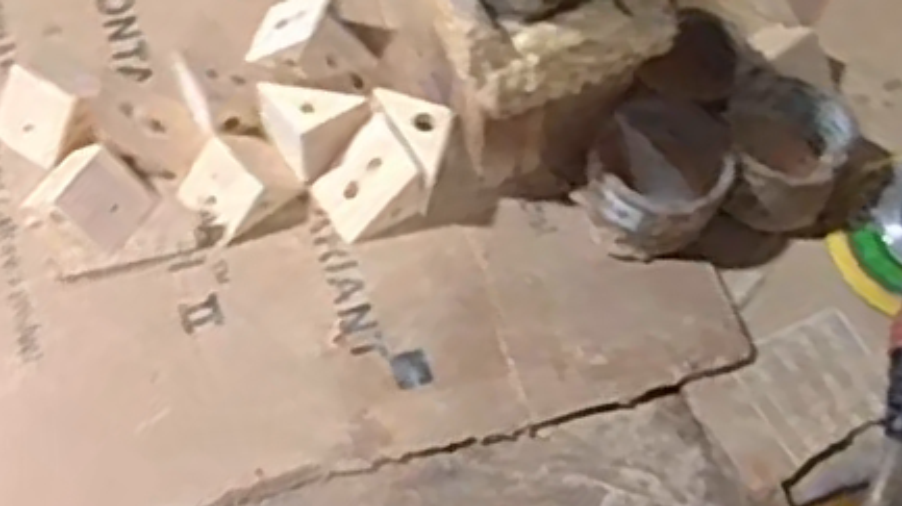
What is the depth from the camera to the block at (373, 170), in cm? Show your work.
Edges: (360, 129), (417, 215)
Actual span parallel to the image plane: about 6.3 cm
Span in pixels = sqrt((417 - 360)^2 + (215 - 129)^2) = 103 px
Focal length: about 1220 px
Distance = focal length * actual span / span in pixels = 1220 * 6.3 / 103 = 74.6 cm
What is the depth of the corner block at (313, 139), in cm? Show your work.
Edges: (258, 111), (369, 111)
Actual span parallel to the image plane: about 7.0 cm
Span in pixels = 369 - 258 = 111 px
Distance = focal length * actual span / span in pixels = 1220 * 7.0 / 111 = 76.9 cm
